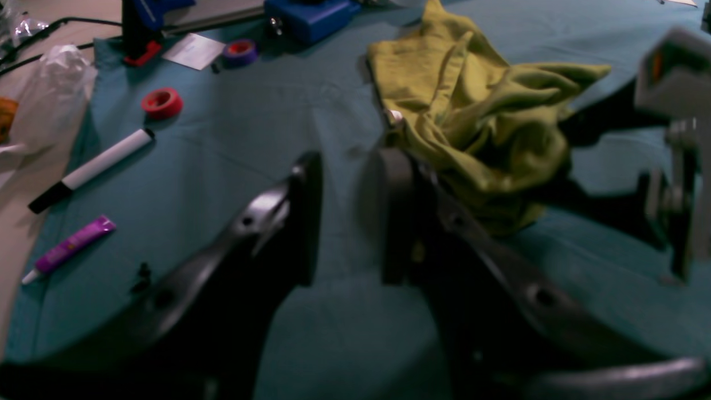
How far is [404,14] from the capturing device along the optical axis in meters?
0.506

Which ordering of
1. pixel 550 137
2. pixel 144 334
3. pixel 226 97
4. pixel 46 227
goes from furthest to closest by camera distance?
pixel 226 97
pixel 46 227
pixel 550 137
pixel 144 334

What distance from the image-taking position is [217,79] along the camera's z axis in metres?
0.456

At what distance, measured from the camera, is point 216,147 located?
0.371 m

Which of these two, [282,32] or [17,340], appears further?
[282,32]

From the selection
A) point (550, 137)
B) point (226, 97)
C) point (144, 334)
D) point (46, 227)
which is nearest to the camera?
point (144, 334)

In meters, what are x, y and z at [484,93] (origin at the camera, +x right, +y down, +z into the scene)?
(0.137, -0.113, 0.329)

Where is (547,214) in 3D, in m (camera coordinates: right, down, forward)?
(0.170, 0.012, 0.272)

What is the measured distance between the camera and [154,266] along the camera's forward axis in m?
0.288

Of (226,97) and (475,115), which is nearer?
(475,115)

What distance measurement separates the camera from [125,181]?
0.356 meters

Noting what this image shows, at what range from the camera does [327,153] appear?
0.346m

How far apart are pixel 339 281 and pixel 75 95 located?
0.389 m

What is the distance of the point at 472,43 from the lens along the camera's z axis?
14.44 inches

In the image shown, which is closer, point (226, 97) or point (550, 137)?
point (550, 137)

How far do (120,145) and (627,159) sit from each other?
547 millimetres

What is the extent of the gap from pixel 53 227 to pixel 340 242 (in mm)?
307

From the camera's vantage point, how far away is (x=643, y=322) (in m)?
0.214

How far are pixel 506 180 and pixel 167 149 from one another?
373mm

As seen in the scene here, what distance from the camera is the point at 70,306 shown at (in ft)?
0.899

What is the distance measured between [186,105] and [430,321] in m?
0.410

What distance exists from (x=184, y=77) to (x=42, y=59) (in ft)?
0.504

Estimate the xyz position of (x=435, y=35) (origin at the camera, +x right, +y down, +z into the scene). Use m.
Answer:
(0.097, -0.199, 0.375)
